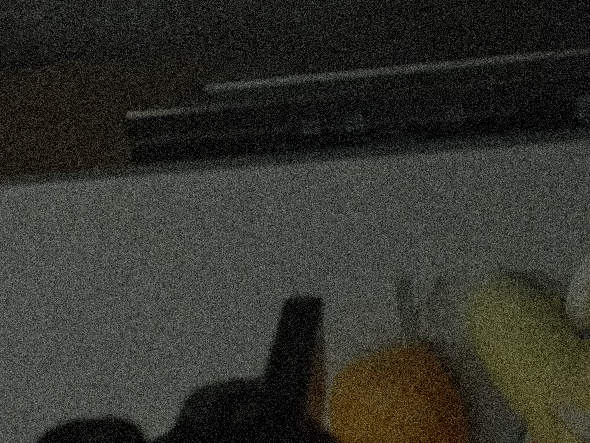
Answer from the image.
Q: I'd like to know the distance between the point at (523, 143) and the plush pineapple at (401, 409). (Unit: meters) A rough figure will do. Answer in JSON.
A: {"result_m": 0.17}
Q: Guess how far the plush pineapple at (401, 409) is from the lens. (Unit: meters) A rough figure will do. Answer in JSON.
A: {"result_m": 0.48}
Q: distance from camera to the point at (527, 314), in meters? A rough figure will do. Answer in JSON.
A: {"result_m": 0.46}
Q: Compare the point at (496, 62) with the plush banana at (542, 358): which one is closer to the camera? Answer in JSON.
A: {"result": "plush banana at (542, 358)"}
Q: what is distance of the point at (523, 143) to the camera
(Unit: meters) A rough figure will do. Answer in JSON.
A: {"result_m": 0.48}
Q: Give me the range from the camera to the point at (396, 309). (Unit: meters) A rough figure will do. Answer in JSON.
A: {"result_m": 0.54}
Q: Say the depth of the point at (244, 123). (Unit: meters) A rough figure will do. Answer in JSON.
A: {"result_m": 0.58}
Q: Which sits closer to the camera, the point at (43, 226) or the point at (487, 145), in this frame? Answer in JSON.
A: {"result": "point at (487, 145)"}
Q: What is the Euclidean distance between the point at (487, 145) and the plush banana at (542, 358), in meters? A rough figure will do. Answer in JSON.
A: {"result_m": 0.13}
